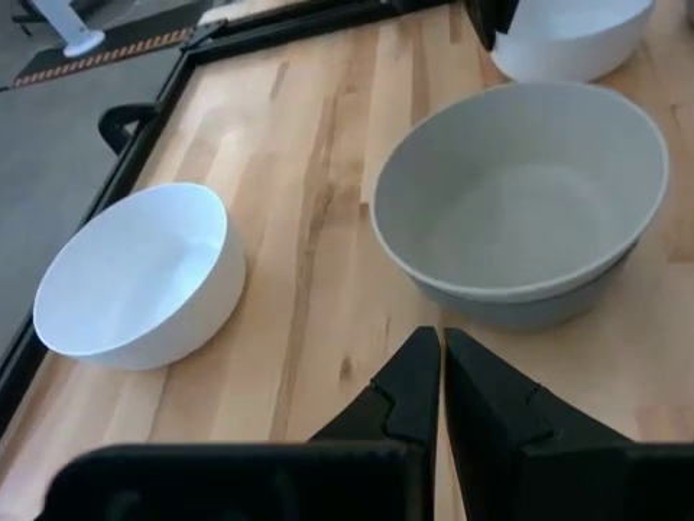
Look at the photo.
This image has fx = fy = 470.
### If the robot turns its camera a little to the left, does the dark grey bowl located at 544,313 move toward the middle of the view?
no

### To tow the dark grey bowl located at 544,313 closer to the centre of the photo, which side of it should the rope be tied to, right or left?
left

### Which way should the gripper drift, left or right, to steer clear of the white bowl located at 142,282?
right

